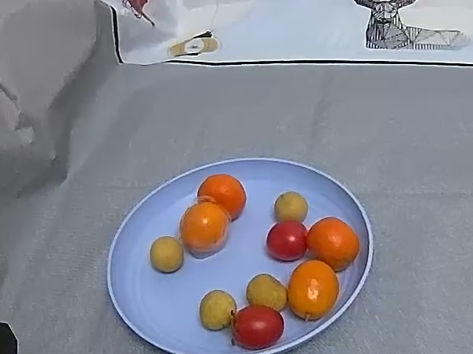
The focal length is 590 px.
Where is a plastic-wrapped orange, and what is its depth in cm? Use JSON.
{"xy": [315, 284], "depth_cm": 38.3}
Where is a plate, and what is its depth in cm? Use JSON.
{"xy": [154, 302], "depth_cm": 41.4}
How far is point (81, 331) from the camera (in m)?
0.406
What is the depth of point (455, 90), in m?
0.561
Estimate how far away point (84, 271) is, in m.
0.446
